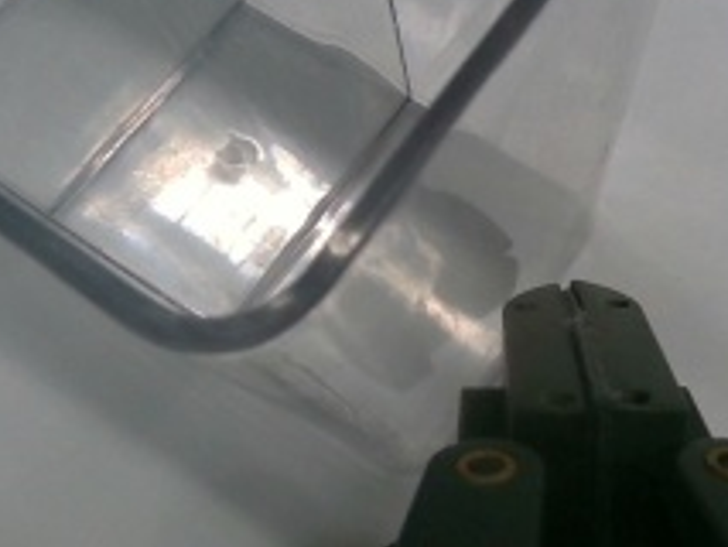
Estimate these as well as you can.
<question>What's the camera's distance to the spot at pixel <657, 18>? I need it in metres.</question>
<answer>0.142 metres</answer>
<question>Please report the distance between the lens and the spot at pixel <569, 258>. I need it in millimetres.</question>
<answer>119 millimetres</answer>
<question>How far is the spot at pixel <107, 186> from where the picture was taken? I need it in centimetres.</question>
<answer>14.8 centimetres</answer>
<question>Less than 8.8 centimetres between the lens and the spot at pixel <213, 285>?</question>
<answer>No</answer>
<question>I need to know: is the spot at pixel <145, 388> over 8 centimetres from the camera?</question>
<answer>Yes</answer>
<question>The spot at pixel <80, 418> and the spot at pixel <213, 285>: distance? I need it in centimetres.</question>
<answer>3.1 centimetres</answer>
